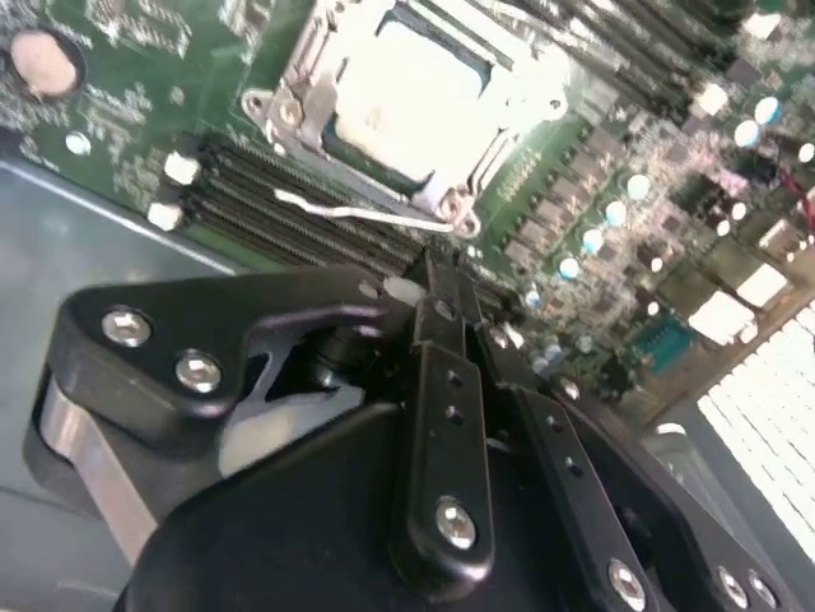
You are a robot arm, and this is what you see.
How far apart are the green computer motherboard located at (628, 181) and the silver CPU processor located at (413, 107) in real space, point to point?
around 8.7 cm

